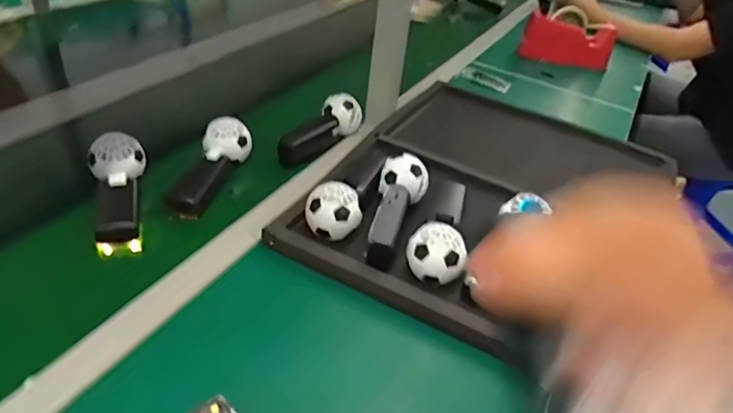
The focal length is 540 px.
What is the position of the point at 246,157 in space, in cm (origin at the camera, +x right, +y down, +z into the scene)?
(-16.6, -6.8, 75.1)

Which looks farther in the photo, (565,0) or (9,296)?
(565,0)

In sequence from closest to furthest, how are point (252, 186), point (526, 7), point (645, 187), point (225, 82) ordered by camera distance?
point (645, 187)
point (252, 186)
point (526, 7)
point (225, 82)

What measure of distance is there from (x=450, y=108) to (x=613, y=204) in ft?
2.824

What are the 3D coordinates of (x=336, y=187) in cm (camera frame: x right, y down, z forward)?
(-3.4, -2.1, 60.9)

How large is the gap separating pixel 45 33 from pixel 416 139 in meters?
0.871

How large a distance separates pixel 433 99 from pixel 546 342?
3.021 ft

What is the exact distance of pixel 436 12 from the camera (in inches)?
66.49

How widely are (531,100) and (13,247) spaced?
1028 mm

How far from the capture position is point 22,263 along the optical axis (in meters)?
0.615

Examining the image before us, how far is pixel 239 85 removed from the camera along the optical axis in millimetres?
1467

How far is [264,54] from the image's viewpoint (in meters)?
1.418

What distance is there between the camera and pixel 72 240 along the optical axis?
64.5cm

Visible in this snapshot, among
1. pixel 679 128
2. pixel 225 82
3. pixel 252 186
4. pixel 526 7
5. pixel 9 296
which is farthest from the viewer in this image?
pixel 679 128

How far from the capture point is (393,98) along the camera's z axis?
0.845 m

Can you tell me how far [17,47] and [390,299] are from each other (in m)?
1.525

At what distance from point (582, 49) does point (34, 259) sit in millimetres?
1237

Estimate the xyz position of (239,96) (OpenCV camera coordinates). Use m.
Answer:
(-0.347, -0.301, 1.477)

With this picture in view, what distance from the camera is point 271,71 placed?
142.7cm

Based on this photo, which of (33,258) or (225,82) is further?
(225,82)

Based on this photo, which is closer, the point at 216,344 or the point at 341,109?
the point at 216,344

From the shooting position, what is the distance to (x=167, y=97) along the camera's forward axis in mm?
1491

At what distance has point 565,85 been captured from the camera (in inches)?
47.90
